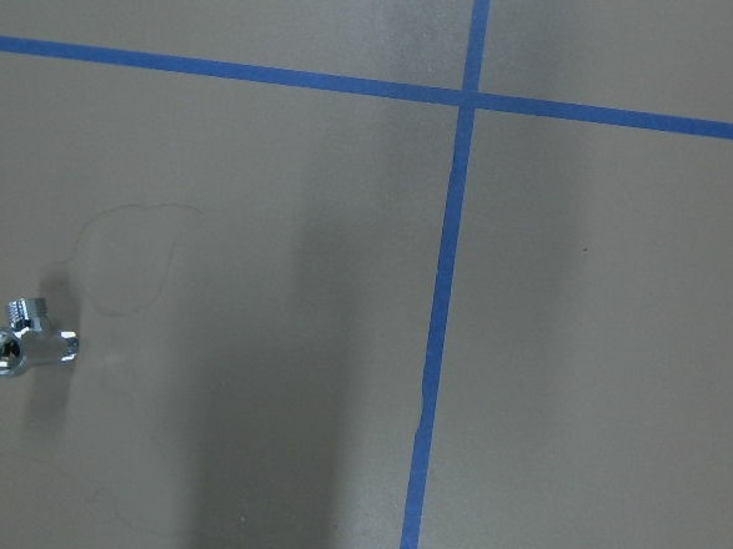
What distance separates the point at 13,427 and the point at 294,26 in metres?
0.304

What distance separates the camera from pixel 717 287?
341 mm

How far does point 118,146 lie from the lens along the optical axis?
36.6 cm

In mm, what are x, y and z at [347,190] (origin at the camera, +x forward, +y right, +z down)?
(356, -12, -52)

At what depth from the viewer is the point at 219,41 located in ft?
1.205

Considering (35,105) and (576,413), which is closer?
(576,413)

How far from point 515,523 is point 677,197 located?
0.218 m

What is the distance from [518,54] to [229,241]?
0.706 feet

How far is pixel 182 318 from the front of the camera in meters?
0.356

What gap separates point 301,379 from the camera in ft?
1.148

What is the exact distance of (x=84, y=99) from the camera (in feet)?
1.210

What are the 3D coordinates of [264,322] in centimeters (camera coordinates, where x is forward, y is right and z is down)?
(35.3, -6.2, 2.9)

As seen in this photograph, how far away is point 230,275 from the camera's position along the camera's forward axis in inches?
14.04

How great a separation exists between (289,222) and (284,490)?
0.162 metres

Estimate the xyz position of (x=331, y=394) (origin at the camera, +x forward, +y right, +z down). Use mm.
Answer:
(348, -21, 73)

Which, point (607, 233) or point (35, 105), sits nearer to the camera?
point (607, 233)

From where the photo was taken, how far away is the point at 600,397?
34.0 centimetres

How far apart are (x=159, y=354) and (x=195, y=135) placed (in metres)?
0.139

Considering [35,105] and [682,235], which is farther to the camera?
[35,105]

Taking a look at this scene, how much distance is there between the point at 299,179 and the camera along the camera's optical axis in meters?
0.359

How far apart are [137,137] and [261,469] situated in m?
0.220
